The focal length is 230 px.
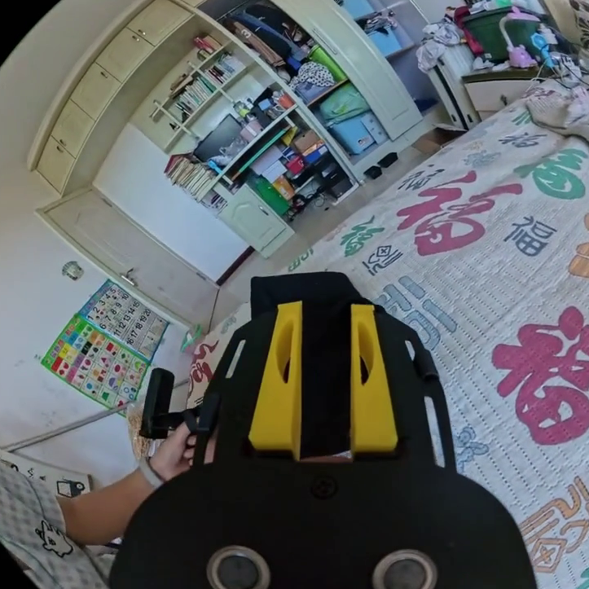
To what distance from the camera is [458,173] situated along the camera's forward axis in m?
0.395

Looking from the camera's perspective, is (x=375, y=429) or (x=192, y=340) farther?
(x=192, y=340)

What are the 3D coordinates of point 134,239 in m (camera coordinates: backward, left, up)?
(-2.440, 1.994, 0.694)

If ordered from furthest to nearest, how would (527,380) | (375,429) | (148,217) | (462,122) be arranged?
(148,217)
(462,122)
(527,380)
(375,429)

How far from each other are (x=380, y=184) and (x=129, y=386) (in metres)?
2.661

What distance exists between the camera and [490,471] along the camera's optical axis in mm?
116

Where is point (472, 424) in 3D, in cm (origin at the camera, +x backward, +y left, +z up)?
(-15.7, -17.4, -12.8)

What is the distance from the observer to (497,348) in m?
0.176

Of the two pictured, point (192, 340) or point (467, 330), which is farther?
point (192, 340)

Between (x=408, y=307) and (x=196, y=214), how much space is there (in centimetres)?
293.8

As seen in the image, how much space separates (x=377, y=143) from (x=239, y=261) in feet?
7.369

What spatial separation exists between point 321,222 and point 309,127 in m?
0.917

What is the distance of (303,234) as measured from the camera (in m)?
2.229

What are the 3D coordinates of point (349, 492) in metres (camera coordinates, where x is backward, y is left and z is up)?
(-0.039, -0.011, -0.045)

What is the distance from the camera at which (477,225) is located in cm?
28.5

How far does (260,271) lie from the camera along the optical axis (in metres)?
2.455

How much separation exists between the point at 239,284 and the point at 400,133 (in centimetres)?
236.8

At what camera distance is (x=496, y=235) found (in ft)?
0.818

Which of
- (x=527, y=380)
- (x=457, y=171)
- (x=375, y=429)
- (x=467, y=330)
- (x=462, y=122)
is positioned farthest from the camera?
(x=462, y=122)

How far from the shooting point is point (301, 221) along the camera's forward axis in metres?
2.468

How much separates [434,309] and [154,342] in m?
2.297

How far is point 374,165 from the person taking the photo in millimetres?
1953

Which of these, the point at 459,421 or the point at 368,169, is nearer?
the point at 459,421
